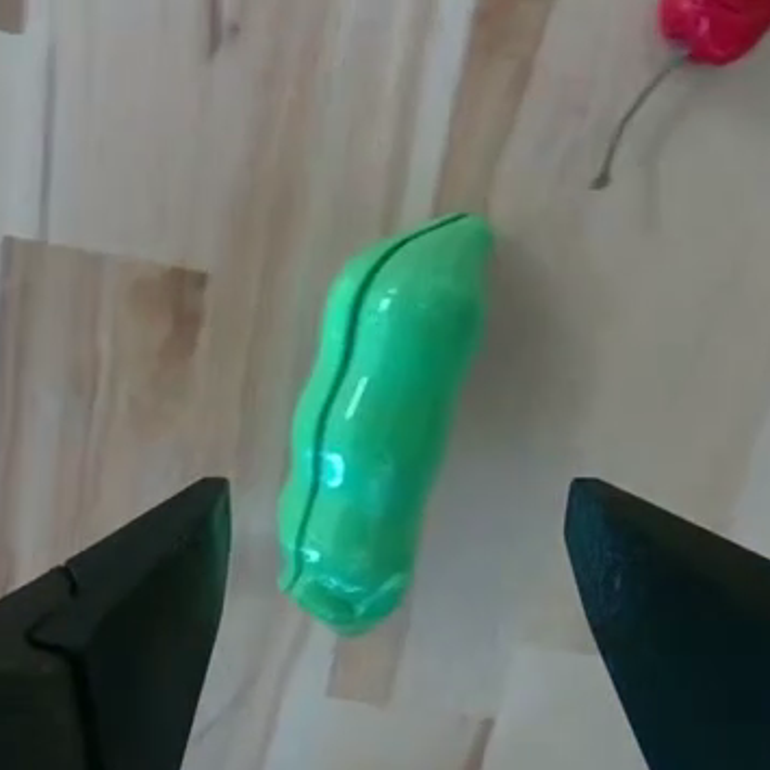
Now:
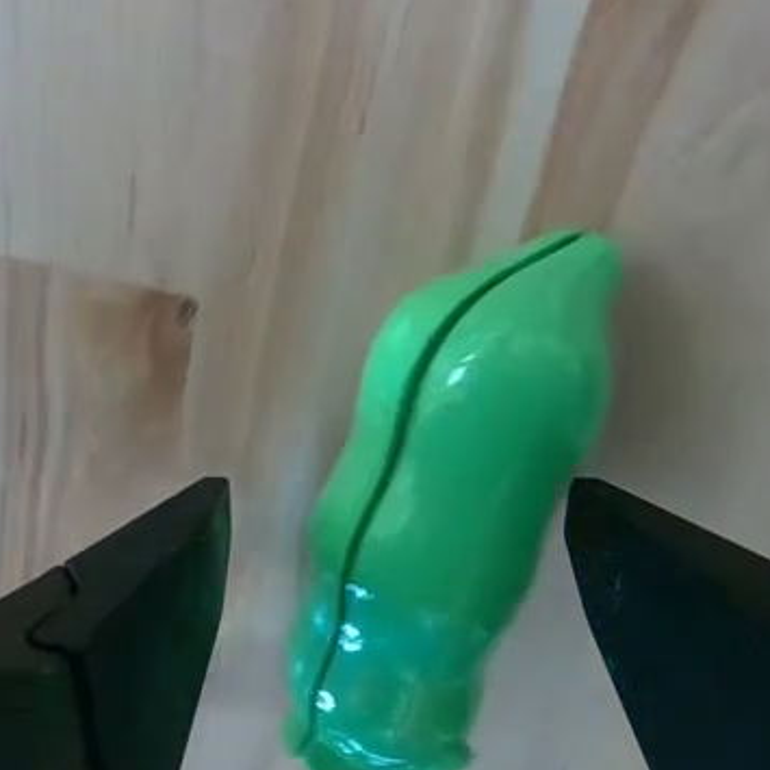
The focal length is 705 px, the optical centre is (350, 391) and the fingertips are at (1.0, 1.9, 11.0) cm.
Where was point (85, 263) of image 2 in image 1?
[130, 251]
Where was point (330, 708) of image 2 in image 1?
[316, 559]
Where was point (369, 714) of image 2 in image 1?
[343, 552]
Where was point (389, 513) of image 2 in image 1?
[344, 398]
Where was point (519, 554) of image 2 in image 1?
[434, 426]
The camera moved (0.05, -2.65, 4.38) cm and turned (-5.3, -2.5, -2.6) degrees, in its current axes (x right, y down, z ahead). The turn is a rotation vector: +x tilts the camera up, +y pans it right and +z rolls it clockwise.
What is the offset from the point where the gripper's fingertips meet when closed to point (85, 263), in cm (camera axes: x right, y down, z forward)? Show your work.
Match in image 1: (130, 251)
Lens distortion: small
With the camera's turn undone = (130, 251) rotated by (5.3, 2.5, 2.6) degrees = (167, 175)
Shift in y = 175 - 263 = -88 px
Pixels from centre = 175 - 391 = -216 px
Depth = (focal length * move down - pixels from centre * move ahead) / shift = (705 * (-2.65) - (-216) * 4.38) / (-88) = (-1868.25 - (-946.08)) / (-88) = -922.17 / (-88) = 10.5 cm
Right of the camera = (x - centre x) * depth / focal length = (85 - 350) * 10.5 / 705 = -3.9 cm
Down from the camera = (y - centre y) * depth / focal length = (263 - 391) * 10.5 / 705 = -1.9 cm
From the fingertips = (right, down, depth) - fingertips = (-3.9, -1.9, 10.5) - (1.0, 1.9, 11.0) = (-4.9, -3.8, -0.5) cm
Is that point where the fingertips would close? no
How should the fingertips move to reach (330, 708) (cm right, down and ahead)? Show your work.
Match in image 1: (316, 559)
Lens distortion: small
With the camera's turn undone = (316, 559) rotated by (5.3, 2.5, 2.6) degrees = (341, 490)
Shift in y = 490 - 708 = -218 px
Pixels from centre = 490 - 391 = 99 px
Depth = (focal length * move down - pixels from centre * move ahead) / shift = (705 * (-2.65) - 99 * 4.38) / (-218) = (-1868.25 - 433.62) / (-218) = -2301.87 / (-218) = 10.6 cm
Right of the camera = (x - centre x) * depth / focal length = (330 - 350) * 10.6 / 705 = -0.3 cm
Down from the camera = (y - centre y) * depth / focal length = (708 - 391) * 10.6 / 705 = 4.8 cm
From the fingertips = (right, down, depth) - fingertips = (-0.3, 4.8, 10.6) - (1.0, 1.9, 11.0) = (-1.3, 2.9, -0.4) cm
Is that point where the fingertips would close? no
